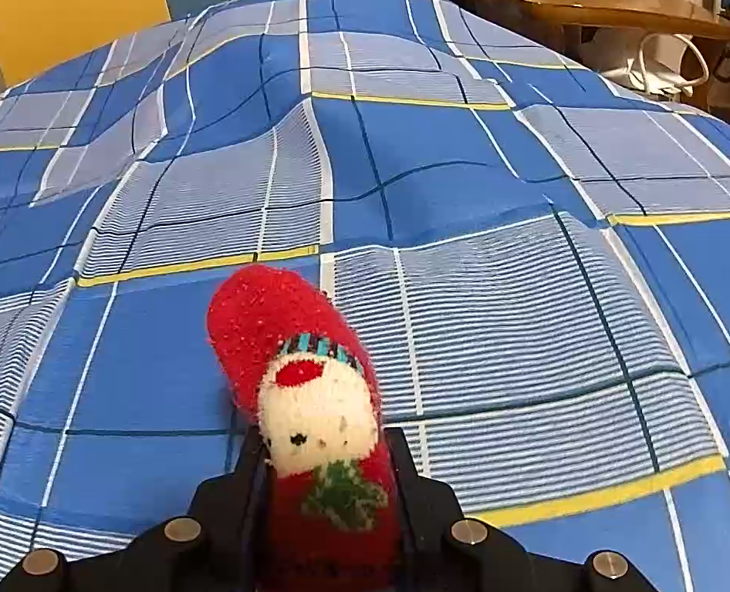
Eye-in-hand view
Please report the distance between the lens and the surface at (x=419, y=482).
The surface at (x=419, y=482) sits about 90 millimeters away.
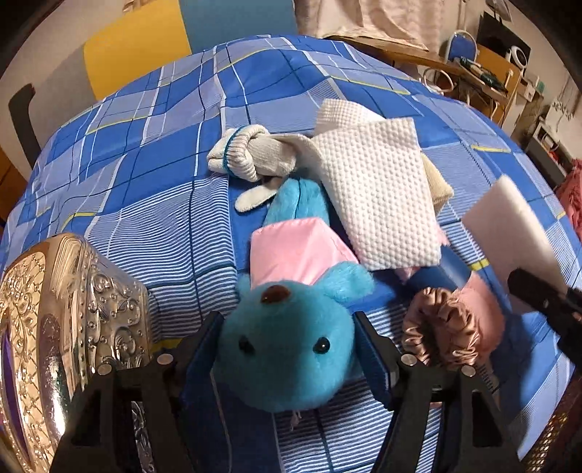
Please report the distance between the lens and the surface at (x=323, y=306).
The surface at (x=323, y=306) sits about 94 millimeters away.
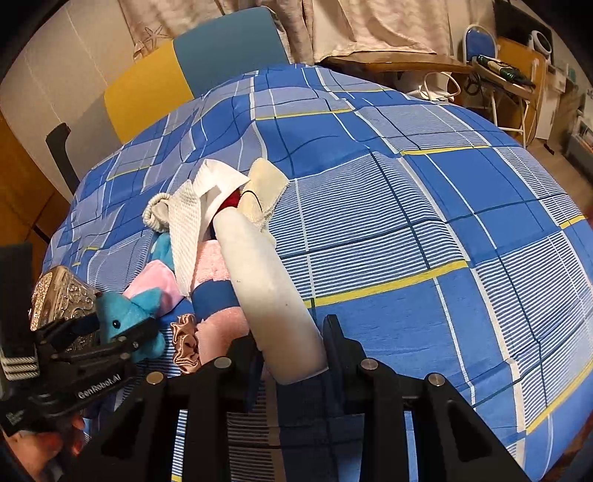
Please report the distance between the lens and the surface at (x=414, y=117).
The surface at (x=414, y=117) sits about 278 millimeters away.
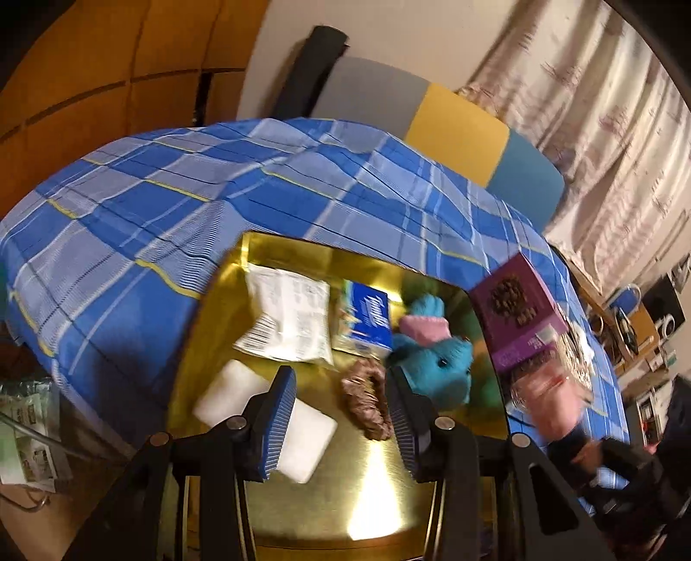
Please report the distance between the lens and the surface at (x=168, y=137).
The surface at (x=168, y=137) sits about 479 millimeters away.
